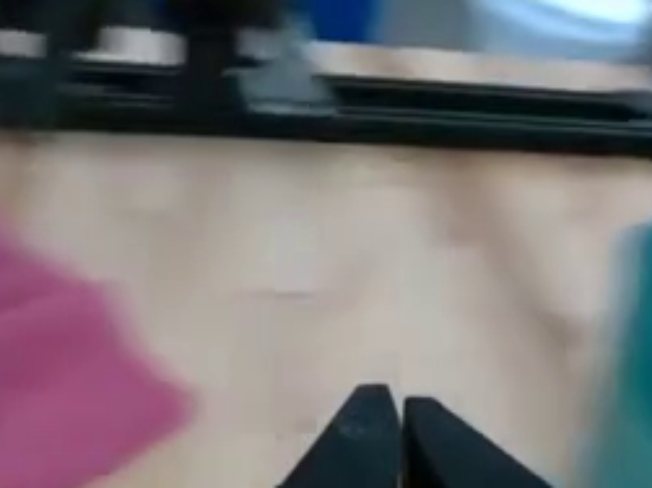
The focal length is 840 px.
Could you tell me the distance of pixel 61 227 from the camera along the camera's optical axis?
477 millimetres

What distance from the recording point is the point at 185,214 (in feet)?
1.65

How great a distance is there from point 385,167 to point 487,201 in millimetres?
73

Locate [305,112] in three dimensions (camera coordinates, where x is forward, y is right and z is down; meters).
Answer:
(0.588, -0.015, -0.090)

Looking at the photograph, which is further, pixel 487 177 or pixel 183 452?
pixel 487 177

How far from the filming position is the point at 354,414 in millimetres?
96

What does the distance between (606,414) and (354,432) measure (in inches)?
10.51

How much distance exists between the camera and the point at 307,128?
59.1 centimetres

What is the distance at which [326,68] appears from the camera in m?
0.69

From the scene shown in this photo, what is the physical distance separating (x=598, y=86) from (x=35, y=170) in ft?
1.54

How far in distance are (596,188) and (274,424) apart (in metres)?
0.33

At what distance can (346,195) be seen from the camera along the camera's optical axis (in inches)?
21.36

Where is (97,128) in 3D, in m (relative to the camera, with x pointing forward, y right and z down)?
(0.569, -0.154, -0.077)

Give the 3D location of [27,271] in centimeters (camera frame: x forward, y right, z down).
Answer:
(42.8, -15.2, 1.4)

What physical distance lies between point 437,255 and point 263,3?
0.700 feet

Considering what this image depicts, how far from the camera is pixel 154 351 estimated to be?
406mm

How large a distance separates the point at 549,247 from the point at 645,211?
3.86 inches

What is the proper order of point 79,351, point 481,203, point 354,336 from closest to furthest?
point 79,351
point 354,336
point 481,203

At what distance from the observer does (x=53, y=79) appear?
27.9 cm

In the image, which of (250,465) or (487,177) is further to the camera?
(487,177)

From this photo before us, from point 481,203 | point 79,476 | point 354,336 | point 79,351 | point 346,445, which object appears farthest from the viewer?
point 481,203

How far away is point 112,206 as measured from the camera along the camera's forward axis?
50.1cm
